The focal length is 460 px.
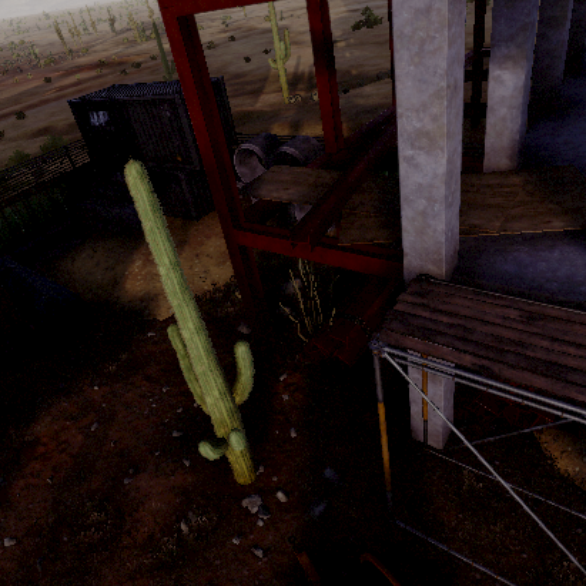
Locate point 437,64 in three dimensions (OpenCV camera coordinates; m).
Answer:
(1.58, -2.52, 4.87)

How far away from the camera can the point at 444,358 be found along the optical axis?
5.14 meters

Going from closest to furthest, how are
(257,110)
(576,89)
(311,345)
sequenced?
(311,345) < (576,89) < (257,110)

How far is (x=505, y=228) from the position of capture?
7137 millimetres

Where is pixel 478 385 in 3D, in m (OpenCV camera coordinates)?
(1.97, 0.97, 4.95)

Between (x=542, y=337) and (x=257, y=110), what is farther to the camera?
(x=257, y=110)

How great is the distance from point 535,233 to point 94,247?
1562 centimetres

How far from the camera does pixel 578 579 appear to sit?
264 inches

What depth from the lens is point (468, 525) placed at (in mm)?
7652

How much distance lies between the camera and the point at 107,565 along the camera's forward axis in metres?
7.96

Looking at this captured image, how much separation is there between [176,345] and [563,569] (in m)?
6.62

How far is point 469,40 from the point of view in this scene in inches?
2129

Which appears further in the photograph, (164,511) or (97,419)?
(97,419)

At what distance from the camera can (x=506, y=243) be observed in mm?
7152

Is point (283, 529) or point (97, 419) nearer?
point (283, 529)

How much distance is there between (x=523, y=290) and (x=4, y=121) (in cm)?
6755

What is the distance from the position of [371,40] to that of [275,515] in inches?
2805

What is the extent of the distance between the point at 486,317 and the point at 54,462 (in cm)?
933

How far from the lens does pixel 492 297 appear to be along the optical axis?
19.1 ft

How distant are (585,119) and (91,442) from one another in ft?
45.0

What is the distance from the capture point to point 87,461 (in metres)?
9.92

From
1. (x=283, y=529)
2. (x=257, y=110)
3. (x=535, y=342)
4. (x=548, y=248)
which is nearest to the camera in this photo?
(x=535, y=342)

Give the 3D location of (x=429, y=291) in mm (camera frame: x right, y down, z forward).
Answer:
(1825, -37, 6119)
